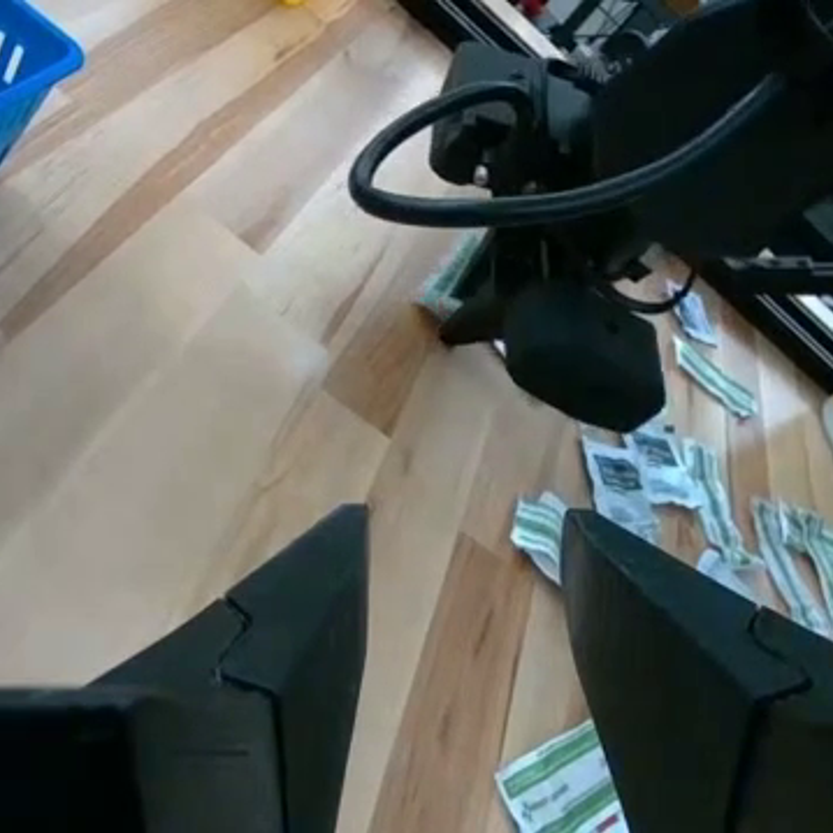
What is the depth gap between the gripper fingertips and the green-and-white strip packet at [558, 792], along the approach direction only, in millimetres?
120 mm
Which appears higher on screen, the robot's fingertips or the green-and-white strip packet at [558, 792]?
the robot's fingertips
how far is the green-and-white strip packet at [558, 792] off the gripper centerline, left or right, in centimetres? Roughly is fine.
5 cm right
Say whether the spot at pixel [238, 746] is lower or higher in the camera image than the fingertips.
lower
